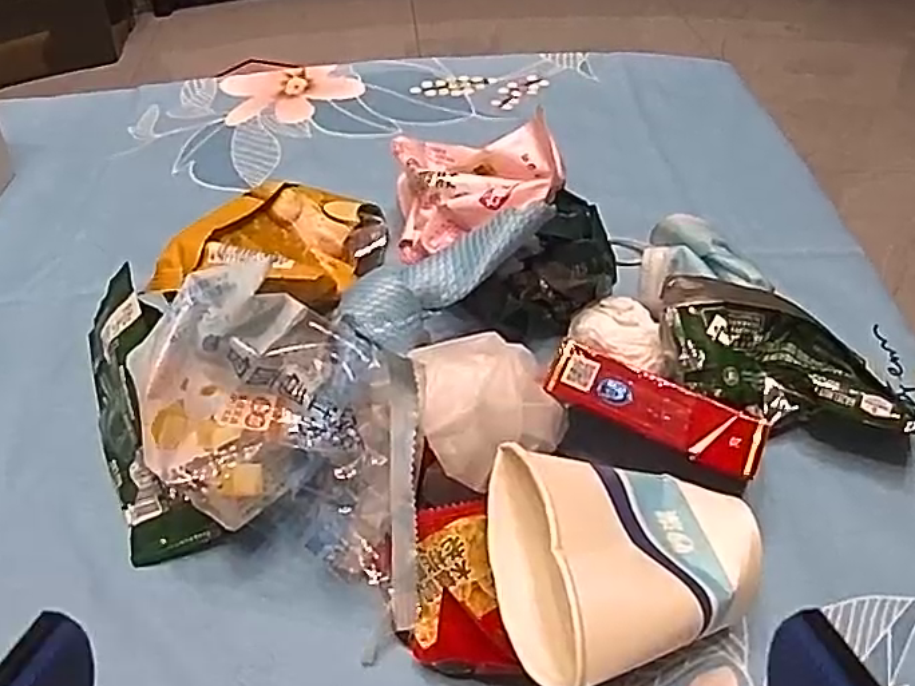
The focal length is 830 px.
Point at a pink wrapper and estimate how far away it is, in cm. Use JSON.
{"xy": [475, 171], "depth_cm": 39.4}
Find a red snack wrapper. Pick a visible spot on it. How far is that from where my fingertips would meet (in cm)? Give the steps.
Where the fingertips would meet: at (424, 604), depth ≈ 13.1 cm
Red snack wrapper: at (452, 585), depth ≈ 29.3 cm
Ahead = object depth − fingertip depth = 29.3 − 13.1 = 16.2 cm
Right of the fingertips ≈ 1.0 cm
Down from the fingertips ≈ 3.6 cm
Total distance = √(ahead² + right² + down²) = √(16.2² + 1.0² + 3.6²) = 16.6 cm
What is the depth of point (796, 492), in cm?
33.7
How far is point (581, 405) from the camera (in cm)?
32.0
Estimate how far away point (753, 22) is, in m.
1.660
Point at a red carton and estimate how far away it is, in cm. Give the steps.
Location: (653, 407)
Edge pixels: (550, 368), (761, 460)
Size in pixels = √((761 − 550)² + (460 − 368)²) = 230 px
Actual size ≈ 9.1 cm
Depth = focal length × actual size / size in pixels = 830 × 9.1 / 230 = 32.8 cm
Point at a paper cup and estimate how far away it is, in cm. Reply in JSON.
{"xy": [616, 573], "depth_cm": 25.1}
